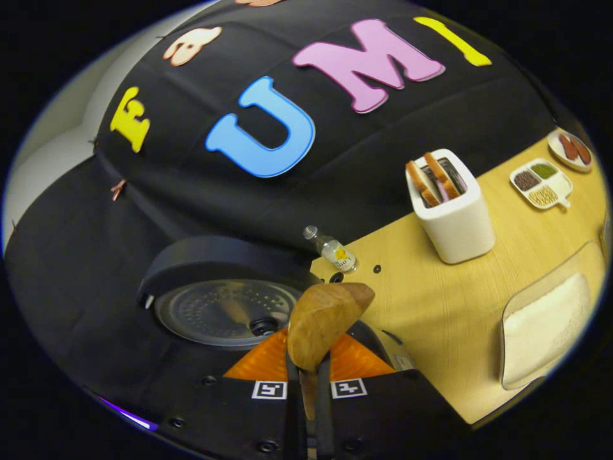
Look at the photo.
depth reading for the spoon at x=323, y=322:
8 cm
depth reading for the small bottle at x=332, y=250:
55 cm
depth reading for the cooker lid at x=227, y=313:
24 cm
depth reading for the spot at pixel x=410, y=234:
51 cm
depth reading for the spot at pixel x=393, y=177:
56 cm
depth reading for the spot at pixel x=287, y=358:
8 cm
lens-to-spot at pixel x=173, y=181 distance:
69 cm
the spot at pixel x=435, y=351 range from camera:
25 cm
